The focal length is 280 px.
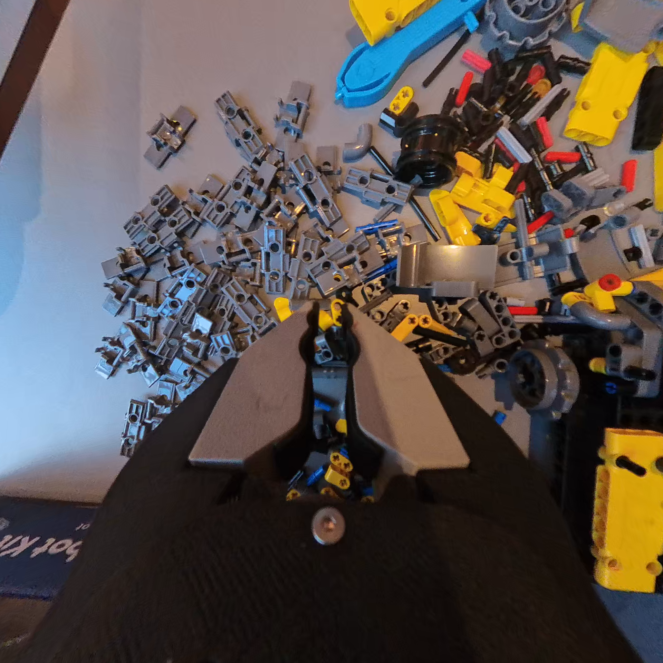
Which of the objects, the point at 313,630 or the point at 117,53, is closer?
the point at 313,630

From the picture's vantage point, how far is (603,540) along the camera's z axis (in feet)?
0.418

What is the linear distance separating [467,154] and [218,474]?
183 mm

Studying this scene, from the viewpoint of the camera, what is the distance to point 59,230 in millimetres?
178

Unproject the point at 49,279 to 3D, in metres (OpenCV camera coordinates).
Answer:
(-0.183, -0.034, 0.181)

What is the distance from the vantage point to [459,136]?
0.133 meters

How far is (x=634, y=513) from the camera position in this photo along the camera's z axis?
124 mm

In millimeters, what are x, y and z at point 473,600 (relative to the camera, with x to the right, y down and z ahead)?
(21, 40, 42)

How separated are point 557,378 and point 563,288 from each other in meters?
0.059

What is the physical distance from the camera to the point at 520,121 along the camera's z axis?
150 mm

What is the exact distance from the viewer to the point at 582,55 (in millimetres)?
147

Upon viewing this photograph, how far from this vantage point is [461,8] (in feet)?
0.464

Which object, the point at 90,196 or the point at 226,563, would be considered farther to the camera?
the point at 90,196

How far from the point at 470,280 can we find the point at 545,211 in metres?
0.056

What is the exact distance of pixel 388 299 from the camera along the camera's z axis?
6.47 inches

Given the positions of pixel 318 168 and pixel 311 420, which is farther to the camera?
pixel 318 168

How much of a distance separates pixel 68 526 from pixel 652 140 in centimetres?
38.7

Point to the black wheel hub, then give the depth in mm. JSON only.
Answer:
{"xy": [426, 151], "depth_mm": 130}
